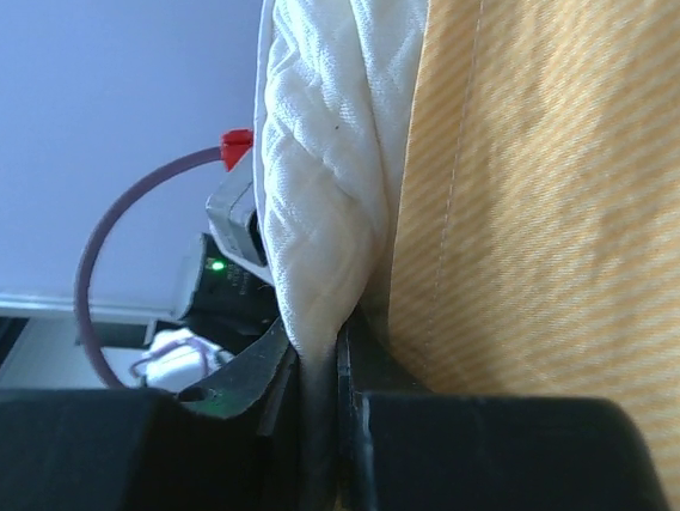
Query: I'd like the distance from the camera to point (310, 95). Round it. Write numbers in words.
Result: Twelve centimetres
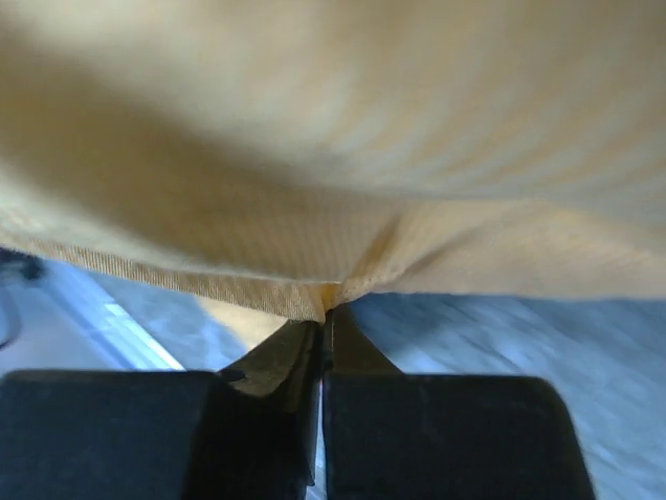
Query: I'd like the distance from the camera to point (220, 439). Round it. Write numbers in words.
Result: Four centimetres
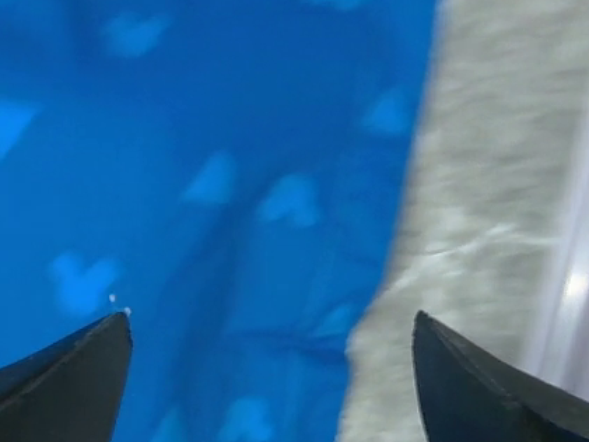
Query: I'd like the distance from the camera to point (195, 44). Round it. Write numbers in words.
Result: Thirty-three centimetres
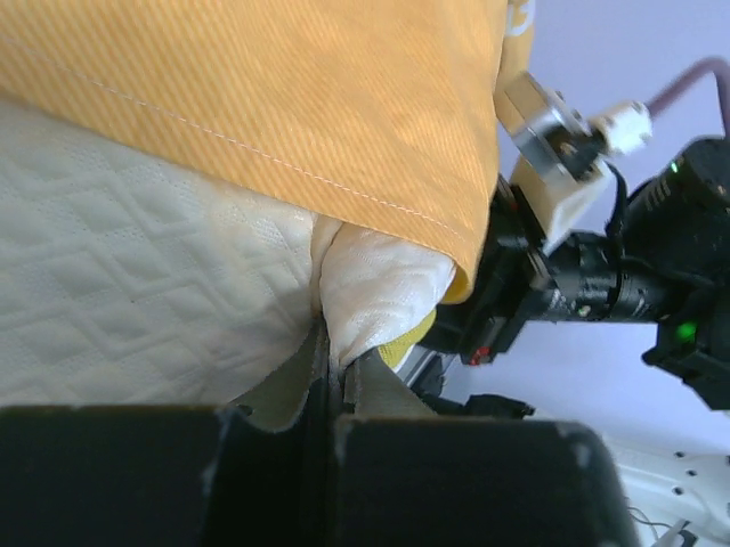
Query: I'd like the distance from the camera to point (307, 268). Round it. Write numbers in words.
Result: Thirteen centimetres
